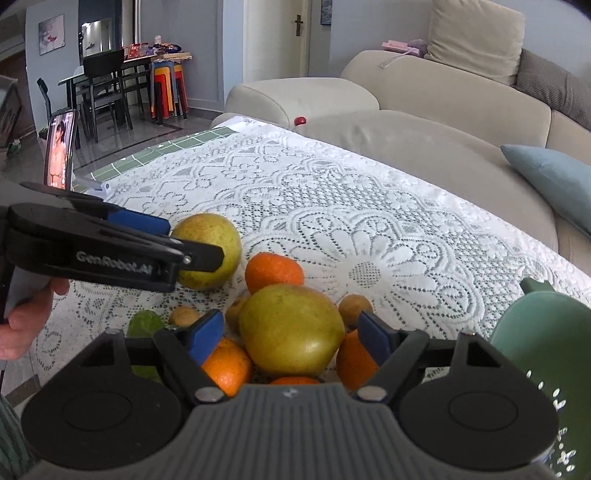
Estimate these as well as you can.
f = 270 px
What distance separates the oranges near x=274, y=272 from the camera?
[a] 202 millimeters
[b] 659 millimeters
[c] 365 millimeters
a
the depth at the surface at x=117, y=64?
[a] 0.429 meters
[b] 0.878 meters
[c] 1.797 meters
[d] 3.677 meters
c
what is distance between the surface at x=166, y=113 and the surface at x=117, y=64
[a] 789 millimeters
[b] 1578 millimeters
a
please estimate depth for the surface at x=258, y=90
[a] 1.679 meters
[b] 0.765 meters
b
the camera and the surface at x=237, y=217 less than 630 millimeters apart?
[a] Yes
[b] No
a
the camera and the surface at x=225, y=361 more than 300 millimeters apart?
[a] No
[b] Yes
a
